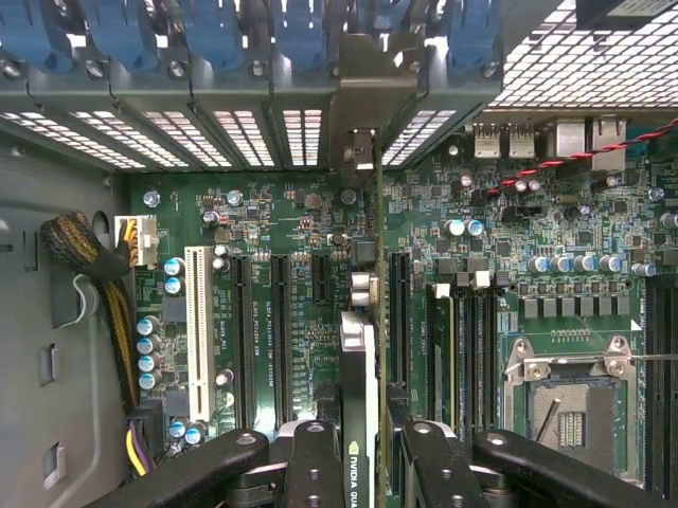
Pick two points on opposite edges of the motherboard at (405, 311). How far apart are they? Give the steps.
True size ≈ 27.7 cm
Endpoints: (136, 306), (647, 317)
Apparent size = √((647 - 136)² + (317 - 306)²) = 511 px
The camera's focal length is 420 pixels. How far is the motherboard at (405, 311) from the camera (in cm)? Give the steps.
Depth = focal length × true size / apparent size = 420 × 27.7 / 511 = 22.8 cm
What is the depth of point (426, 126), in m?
0.14
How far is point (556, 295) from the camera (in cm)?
22.6
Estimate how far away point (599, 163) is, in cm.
19.7
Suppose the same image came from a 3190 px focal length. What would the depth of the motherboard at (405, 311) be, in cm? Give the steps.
Depth = focal length × true size / apparent size = 3190 × 27.7 / 511 = 172.9 cm
